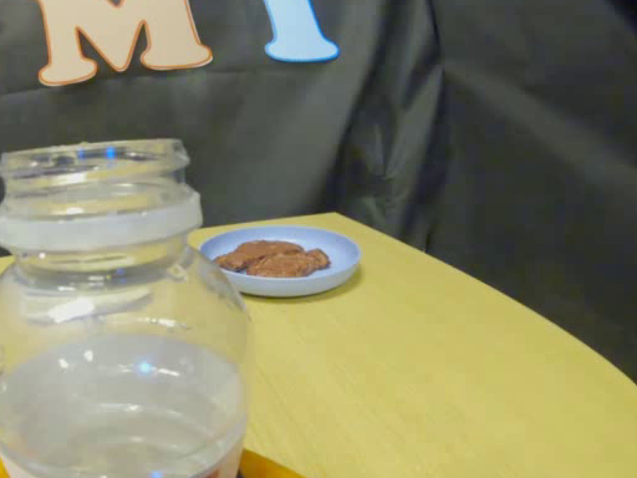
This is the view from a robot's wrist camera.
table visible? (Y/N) Y.
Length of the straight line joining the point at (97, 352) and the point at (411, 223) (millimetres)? ~845 mm.
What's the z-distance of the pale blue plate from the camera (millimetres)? ~384 mm.
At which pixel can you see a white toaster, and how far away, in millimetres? The camera can't see the white toaster from here.
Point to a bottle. (112, 374)
